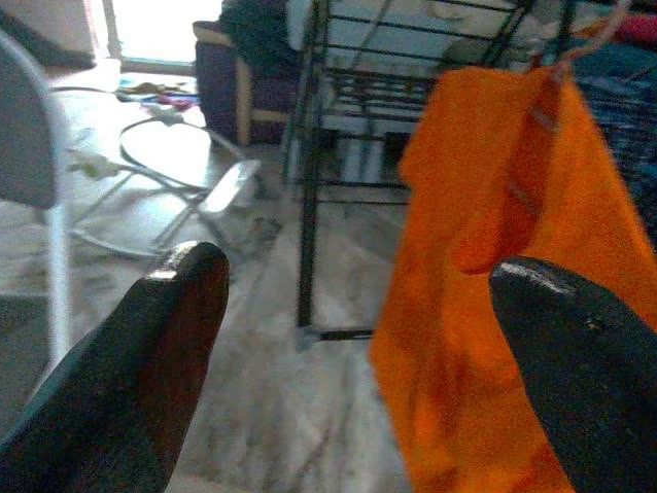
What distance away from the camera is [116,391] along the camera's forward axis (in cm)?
5.7

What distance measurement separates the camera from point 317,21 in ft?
2.689

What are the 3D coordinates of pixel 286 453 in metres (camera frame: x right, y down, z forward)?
(-0.084, 0.419, 0.842)

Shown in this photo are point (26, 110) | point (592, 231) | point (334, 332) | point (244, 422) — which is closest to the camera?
point (592, 231)

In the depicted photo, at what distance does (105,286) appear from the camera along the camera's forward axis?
3.612 ft

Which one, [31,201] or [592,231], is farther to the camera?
[31,201]

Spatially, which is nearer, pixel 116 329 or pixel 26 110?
pixel 116 329

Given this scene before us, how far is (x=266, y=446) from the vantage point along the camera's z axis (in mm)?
847

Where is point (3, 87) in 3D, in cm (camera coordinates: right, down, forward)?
(-32.8, -16.1, 42.4)

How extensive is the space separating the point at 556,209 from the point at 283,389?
0.754 metres

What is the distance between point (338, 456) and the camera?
33.53 inches

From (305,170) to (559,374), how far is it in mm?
855

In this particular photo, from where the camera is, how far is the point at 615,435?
6.4cm

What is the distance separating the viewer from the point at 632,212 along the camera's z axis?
32.1cm

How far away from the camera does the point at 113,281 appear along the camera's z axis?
3.668 feet

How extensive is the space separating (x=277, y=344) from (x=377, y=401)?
279 millimetres

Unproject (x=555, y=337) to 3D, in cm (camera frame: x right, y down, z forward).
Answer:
(4.3, 1.7, 7.8)

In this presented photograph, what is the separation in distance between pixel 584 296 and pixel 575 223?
1.044ft

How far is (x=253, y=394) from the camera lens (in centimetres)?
92.9

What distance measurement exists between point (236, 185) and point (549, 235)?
3.289 ft

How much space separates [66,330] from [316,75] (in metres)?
0.651

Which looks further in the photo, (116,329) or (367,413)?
(367,413)

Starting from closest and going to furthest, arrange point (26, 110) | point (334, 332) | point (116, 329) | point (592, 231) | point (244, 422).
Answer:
point (116, 329) → point (592, 231) → point (26, 110) → point (244, 422) → point (334, 332)
